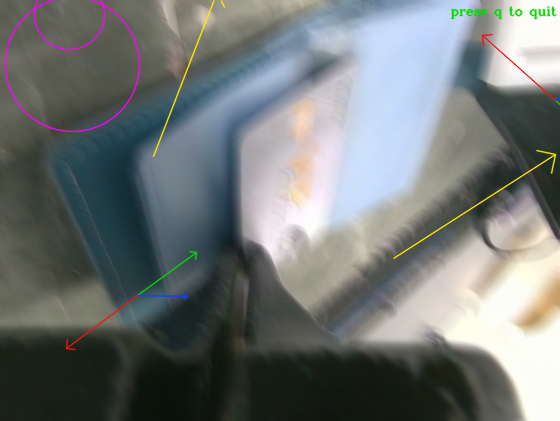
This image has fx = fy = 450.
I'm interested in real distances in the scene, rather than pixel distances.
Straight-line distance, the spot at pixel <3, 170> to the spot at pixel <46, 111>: 16 millimetres.
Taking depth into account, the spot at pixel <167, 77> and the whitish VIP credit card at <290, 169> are 48 millimetres apart.
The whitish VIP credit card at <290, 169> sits 138 millimetres from the camera.
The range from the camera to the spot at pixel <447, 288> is 585 millimetres.
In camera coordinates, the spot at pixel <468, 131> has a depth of 280 millimetres.
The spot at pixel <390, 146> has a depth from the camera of 176 millimetres.
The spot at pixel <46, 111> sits 90 millimetres from the camera.
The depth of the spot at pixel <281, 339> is 75 millimetres.
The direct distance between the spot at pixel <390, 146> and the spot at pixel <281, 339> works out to 119 millimetres.
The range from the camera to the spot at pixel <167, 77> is 106 millimetres.
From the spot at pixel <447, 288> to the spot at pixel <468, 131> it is 353 millimetres.
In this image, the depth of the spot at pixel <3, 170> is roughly 91 millimetres.
